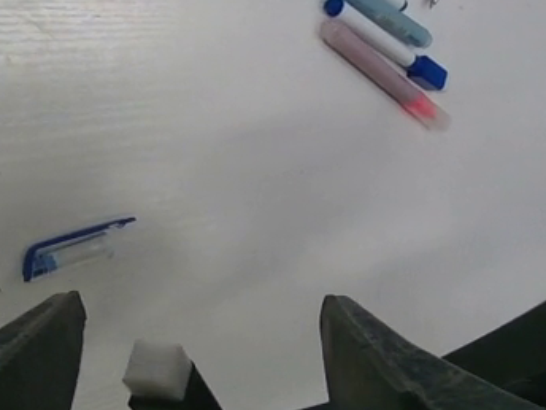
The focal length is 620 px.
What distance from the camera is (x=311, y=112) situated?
1.044ft

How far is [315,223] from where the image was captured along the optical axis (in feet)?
1.088

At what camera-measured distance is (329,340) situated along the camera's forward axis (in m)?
0.141

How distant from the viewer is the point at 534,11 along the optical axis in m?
0.467

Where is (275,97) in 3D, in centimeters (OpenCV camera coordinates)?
(0.1, -5.1, 30.0)

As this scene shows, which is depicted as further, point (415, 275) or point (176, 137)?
point (415, 275)

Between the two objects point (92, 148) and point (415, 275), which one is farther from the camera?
point (415, 275)

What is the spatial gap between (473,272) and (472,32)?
0.548ft

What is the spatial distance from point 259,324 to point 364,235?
0.089 m

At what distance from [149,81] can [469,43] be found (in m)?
0.244

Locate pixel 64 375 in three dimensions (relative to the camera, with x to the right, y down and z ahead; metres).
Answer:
(-0.046, 0.037, 0.130)

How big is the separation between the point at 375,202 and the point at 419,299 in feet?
0.290

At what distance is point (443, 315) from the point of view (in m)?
0.440

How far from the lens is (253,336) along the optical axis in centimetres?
31.1

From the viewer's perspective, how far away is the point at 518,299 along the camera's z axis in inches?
20.53

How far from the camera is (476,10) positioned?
414mm

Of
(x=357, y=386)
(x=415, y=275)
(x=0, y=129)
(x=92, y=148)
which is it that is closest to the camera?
(x=357, y=386)

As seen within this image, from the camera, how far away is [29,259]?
221 millimetres

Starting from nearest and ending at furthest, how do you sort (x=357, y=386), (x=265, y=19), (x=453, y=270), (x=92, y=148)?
(x=357, y=386) < (x=92, y=148) < (x=265, y=19) < (x=453, y=270)

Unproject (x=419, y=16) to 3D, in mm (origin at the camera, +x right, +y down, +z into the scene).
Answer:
(84, -108, 371)

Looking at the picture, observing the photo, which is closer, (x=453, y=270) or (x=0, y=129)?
(x=0, y=129)

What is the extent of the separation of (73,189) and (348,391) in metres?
0.150

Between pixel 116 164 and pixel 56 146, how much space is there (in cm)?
2.7
